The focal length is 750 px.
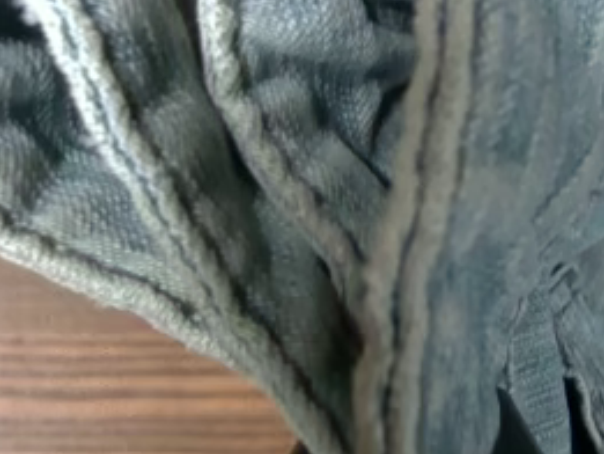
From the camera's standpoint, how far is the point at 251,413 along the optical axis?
284 mm

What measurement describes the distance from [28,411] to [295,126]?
22.3 centimetres

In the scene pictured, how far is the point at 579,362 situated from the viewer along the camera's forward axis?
29.0 centimetres

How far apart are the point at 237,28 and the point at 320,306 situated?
3.0cm

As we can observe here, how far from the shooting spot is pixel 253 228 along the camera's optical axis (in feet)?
0.27

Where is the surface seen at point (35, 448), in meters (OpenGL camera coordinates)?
(-0.086, -0.073, -0.274)

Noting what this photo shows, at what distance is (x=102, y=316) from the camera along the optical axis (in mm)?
271

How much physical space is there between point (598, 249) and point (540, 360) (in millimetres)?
56

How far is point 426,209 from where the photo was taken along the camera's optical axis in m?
0.07

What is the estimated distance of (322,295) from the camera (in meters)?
0.08

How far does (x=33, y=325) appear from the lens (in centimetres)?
26.8

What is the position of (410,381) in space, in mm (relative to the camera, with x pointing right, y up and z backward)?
(11, -15, -73)

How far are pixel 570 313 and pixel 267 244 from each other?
0.24 metres

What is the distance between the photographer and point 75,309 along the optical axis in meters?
0.27

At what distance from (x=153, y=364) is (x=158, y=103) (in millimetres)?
207

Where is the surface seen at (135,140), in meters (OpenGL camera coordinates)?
(-0.016, 0.009, -0.079)

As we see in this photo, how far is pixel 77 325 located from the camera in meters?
0.27
